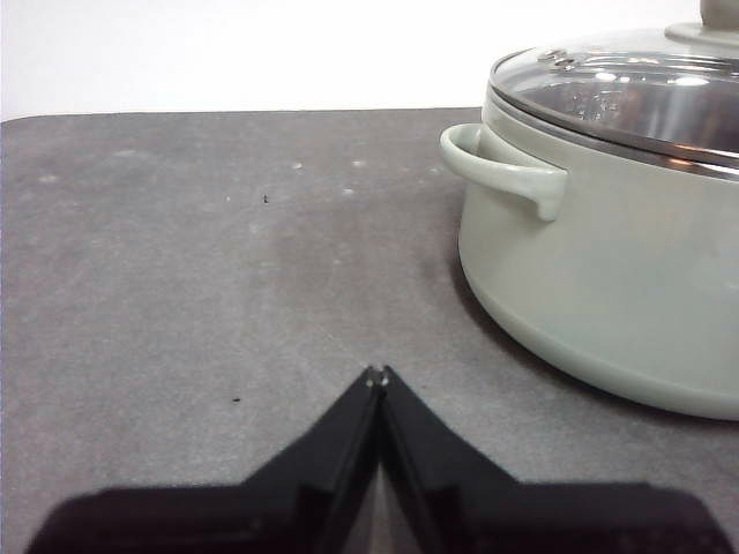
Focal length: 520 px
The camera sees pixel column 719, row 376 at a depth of 8.9 in.
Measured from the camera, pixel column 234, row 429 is 10.3 in away.
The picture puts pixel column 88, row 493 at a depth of 9.1 in.
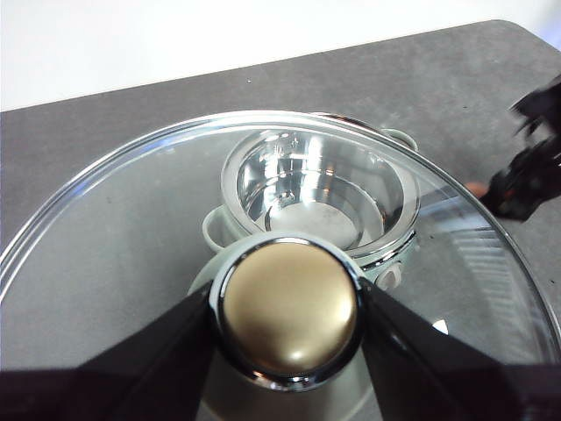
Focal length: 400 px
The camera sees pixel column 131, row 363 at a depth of 3.2 in.
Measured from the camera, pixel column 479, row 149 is 28.3 in away.
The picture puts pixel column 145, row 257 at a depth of 21.5 in.
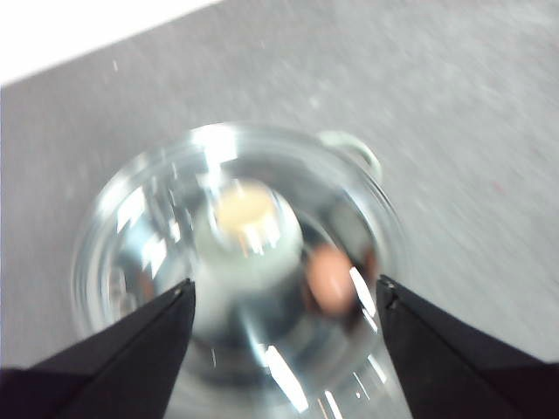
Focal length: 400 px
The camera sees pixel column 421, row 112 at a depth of 21.9 in.
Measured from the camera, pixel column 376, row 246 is 12.6 in away.
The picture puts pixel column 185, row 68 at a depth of 22.9 in.
